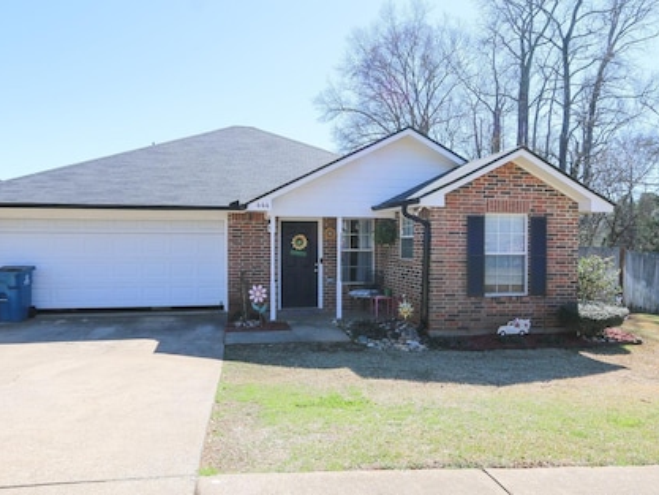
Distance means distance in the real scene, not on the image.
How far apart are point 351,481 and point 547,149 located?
2812 centimetres

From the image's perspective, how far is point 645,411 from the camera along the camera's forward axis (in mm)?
5263

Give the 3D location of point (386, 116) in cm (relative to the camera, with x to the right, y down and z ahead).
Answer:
(319, -757, 2941)

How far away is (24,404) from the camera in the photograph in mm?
4698

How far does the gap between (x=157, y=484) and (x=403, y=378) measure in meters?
3.81

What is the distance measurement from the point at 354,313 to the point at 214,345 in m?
3.85

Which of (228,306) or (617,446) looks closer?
(617,446)

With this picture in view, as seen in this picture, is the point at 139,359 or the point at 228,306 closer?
the point at 139,359

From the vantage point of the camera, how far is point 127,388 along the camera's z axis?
5394mm

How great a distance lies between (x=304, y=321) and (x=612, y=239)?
26452 mm

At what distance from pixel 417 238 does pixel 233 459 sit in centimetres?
651

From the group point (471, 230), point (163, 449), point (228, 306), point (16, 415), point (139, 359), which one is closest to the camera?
point (163, 449)

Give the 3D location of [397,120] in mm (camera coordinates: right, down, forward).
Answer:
(3817, -7281, 29403)

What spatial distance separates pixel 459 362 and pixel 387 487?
4.47 m

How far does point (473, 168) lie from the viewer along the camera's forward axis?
9.64 m

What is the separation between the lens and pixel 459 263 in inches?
356

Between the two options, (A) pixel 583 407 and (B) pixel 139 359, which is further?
(B) pixel 139 359

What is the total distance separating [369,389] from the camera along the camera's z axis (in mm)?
5739

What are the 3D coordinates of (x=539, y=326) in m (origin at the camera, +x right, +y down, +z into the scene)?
(3.72, 1.42, 9.42)

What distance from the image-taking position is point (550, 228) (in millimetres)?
9479

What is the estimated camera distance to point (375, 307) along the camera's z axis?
1089 cm

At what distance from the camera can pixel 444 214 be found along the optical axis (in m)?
8.95

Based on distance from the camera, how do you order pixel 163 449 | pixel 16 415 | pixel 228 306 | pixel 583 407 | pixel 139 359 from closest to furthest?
pixel 163 449 → pixel 16 415 → pixel 583 407 → pixel 139 359 → pixel 228 306
